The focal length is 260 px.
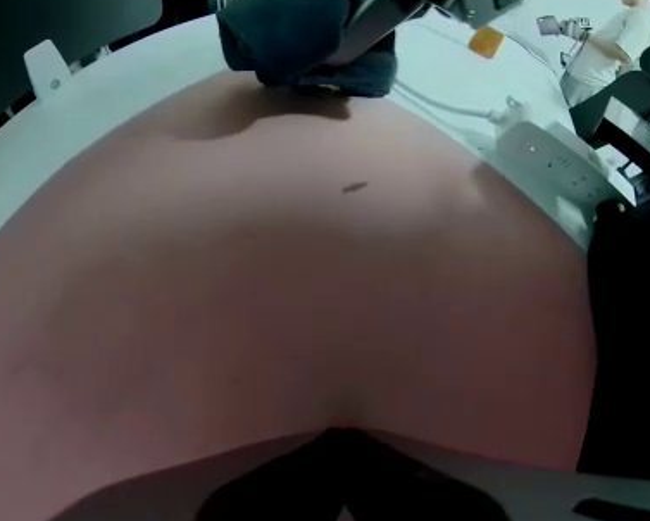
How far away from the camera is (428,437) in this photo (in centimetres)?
9.3

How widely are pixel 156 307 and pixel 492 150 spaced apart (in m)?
0.294

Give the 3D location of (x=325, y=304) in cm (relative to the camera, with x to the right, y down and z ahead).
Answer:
(0.0, 2.0, 11.6)

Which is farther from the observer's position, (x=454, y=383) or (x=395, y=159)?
(x=395, y=159)

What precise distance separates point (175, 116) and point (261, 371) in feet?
0.622

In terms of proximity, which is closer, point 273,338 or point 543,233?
point 273,338

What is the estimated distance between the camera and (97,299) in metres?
0.100

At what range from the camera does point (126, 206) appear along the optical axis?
127 millimetres

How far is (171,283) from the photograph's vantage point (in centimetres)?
10.9

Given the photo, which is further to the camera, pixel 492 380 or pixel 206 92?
pixel 206 92

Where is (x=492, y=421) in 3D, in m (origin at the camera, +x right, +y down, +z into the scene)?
(0.083, 0.077, 0.098)

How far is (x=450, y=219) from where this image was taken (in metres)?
0.160

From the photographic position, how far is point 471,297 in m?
0.132

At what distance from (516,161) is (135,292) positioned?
31.4cm

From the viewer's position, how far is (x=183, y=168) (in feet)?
0.479

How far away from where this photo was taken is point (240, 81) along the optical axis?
0.207m

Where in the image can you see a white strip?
(547,157)

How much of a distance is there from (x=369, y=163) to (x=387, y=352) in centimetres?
12.5
